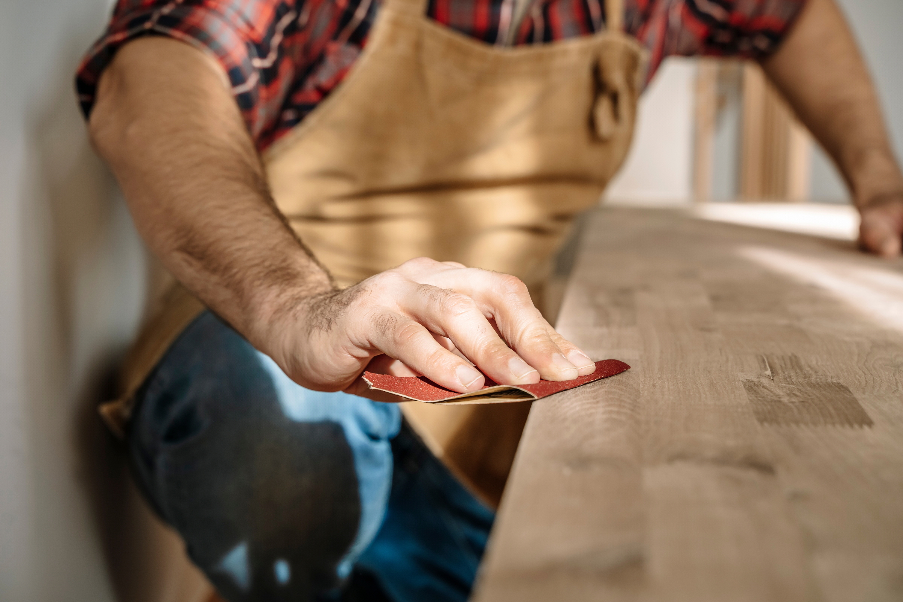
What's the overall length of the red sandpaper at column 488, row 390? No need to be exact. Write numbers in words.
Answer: thirteen centimetres
